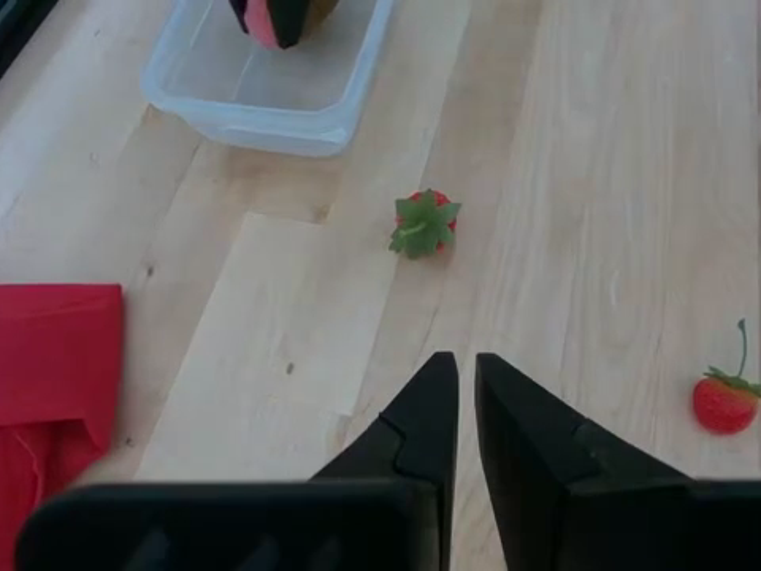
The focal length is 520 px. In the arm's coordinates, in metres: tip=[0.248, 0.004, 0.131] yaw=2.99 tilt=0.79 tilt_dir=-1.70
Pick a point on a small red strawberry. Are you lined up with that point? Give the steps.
Small red strawberry: pixel (726, 395)
Where the gripper would land if lowered straight down: (451, 461)
Offset right in the picture: about 0.122 m
Offset up in the picture: about 0.025 m
Picture right, in the arm's axes = (cos(yaw), sin(yaw)) = (cos(2.99), sin(2.99)) = (-0.989, 0.151)
Picture up, in the arm's axes = (-sin(yaw), cos(yaw)) = (-0.151, -0.989)
Move = offset right * picture right + offset up * picture up = 0.122 * (-0.989, 0.151) + 0.025 * (-0.151, -0.989) = (-0.124, -0.006) m
New position = tip + move = (0.248, 0.004) + (-0.124, -0.006) = (0.124, -0.002) m
Distance to move = sqrt((-0.124)^2 + (-0.006)^2) = 0.124 m
Lined up (within 0.02 m)? 0.124 >= 0.02, so no
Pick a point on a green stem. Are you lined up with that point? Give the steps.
Green stem: pixel (741, 319)
Where the gripper would land if lowered straight down: (451, 461)
Offset right in the picture: about 0.147 m
Offset up in the picture: about 0.067 m
Picture right, in the arm's axes = (cos(yaw), sin(yaw)) = (cos(2.99), sin(2.99)) = (-0.989, 0.151)
Picture up, in the arm's axes = (-sin(yaw), cos(yaw)) = (-0.151, -0.989)
Move = offset right * picture right + offset up * picture up = 0.147 * (-0.989, 0.151) + 0.067 * (-0.151, -0.989) = (-0.155, -0.044) m
New position = tip + move = (0.248, 0.004) + (-0.155, -0.044) = (0.093, -0.040) m
Distance to move = sqrt((-0.155)^2 + (-0.044)^2) = 0.161 m
Lined up (within 0.02 m)? 0.161 >= 0.02, so no
